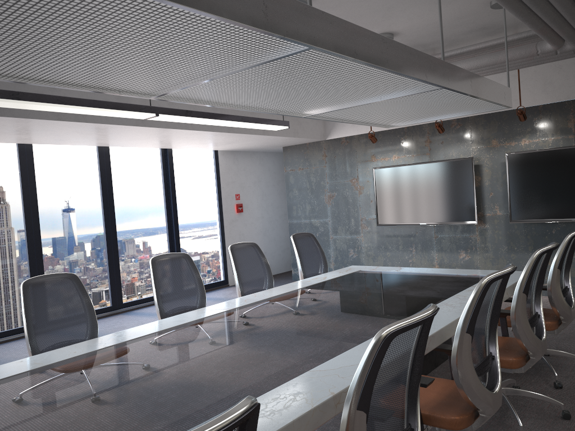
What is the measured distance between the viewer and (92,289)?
24.3 feet

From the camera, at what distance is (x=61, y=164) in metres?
7.10

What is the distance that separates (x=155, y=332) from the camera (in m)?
3.31

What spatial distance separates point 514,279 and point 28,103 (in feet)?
13.6

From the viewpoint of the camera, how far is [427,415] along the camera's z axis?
245 cm

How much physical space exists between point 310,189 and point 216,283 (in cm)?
244

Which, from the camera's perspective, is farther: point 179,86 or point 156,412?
point 179,86

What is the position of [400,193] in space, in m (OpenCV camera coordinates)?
(1.76, -0.35, 7.78)

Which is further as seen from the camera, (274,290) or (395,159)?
(395,159)

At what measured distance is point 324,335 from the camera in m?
2.94

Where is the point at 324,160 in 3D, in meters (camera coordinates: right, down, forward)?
(0.66, -0.98, 8.80)

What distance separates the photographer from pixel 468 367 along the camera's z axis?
2323 mm

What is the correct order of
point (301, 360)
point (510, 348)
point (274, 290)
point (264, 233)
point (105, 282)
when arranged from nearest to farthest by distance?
1. point (301, 360)
2. point (510, 348)
3. point (274, 290)
4. point (105, 282)
5. point (264, 233)

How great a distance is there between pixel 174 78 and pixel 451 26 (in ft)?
12.7

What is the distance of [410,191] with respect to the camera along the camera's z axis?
302 inches

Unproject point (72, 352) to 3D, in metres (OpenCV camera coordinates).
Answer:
(-1.29, 0.82, 2.97)

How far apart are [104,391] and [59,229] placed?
5.35 meters

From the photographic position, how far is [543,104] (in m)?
6.51

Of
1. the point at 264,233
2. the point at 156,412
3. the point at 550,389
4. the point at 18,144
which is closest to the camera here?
the point at 156,412

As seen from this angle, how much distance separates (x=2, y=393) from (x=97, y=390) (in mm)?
481

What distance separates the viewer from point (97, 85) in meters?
2.92

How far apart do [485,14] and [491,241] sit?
317 cm

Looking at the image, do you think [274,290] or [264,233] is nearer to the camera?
[274,290]
